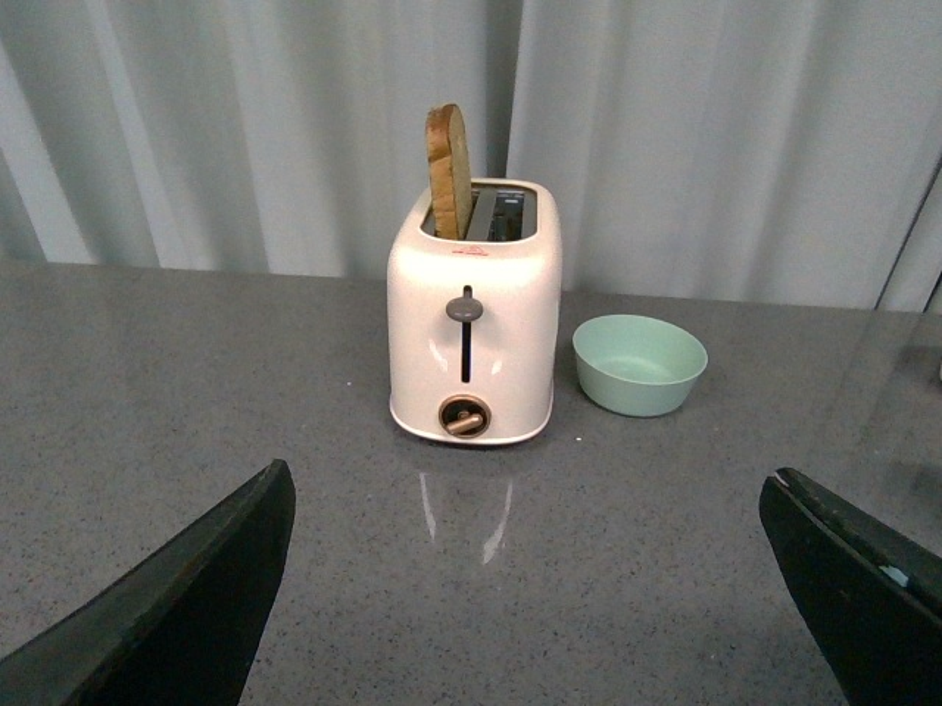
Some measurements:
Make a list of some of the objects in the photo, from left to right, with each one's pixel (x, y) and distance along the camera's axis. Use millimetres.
1. bread slice: [445, 127], 425 mm
2. white toaster: [473, 321], 396 mm
3. light green bowl: [630, 365], 583 mm
4. gray curtain: [771, 150], 629 mm

